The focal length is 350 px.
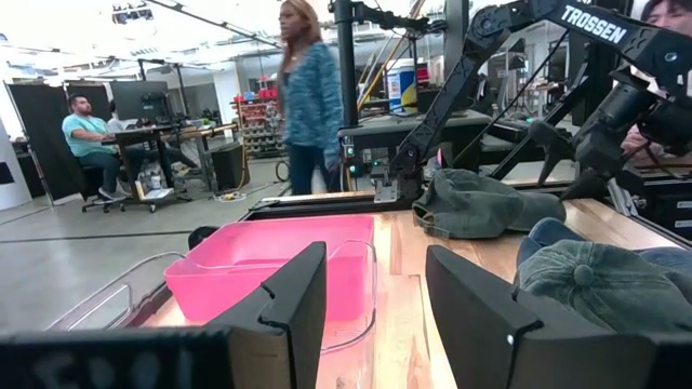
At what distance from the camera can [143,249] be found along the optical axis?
2487 mm

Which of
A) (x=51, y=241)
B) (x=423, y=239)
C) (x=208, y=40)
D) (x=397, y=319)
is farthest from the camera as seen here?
(x=208, y=40)

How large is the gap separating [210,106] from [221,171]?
1.277 meters

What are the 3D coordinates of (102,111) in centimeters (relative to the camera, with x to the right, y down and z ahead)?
(-257.1, -89.7, 361.0)

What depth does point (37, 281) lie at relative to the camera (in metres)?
2.209

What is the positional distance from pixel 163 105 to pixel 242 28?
1386 millimetres

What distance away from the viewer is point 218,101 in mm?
4536

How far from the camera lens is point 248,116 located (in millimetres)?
4307

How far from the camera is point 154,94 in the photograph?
3.741 metres

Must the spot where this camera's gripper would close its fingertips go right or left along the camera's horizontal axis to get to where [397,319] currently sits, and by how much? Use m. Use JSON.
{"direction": "right", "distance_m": 0.044}

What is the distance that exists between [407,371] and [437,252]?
0.892 feet

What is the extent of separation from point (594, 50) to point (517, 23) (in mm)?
213

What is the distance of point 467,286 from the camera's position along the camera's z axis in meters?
0.078

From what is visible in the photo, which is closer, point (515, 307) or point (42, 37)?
point (515, 307)

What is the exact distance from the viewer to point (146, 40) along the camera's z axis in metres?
4.250

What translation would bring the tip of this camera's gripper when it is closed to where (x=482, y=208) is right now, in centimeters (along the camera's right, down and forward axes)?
(20.4, -0.3, 45.0)

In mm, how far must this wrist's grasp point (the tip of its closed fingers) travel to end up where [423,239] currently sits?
467

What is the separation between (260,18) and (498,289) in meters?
4.892

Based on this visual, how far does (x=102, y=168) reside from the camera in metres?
3.580

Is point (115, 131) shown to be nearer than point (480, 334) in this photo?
No

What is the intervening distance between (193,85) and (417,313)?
4801mm

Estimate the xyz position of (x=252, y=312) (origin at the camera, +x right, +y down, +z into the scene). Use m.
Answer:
(-0.017, 0.021, 0.063)

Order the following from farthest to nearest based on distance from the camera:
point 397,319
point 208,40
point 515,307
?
point 208,40 → point 397,319 → point 515,307

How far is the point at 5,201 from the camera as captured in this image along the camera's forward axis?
373.1cm

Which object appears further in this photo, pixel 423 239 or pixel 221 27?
pixel 221 27

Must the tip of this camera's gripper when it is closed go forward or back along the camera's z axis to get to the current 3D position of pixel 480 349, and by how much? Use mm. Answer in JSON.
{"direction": "back", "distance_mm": 37}

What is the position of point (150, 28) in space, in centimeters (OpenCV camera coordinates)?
(-240.5, -205.5, 420.6)
